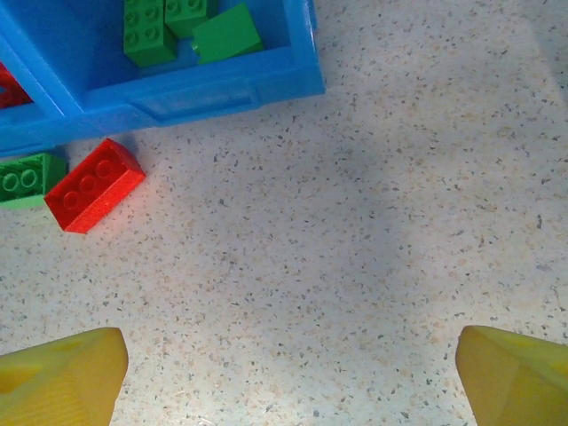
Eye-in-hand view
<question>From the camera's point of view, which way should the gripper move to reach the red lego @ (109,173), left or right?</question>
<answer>Left.</answer>
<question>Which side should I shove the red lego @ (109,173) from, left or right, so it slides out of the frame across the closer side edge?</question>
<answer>Right.</answer>
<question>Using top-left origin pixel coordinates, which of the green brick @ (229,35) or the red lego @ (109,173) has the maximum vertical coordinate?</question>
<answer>The red lego.</answer>
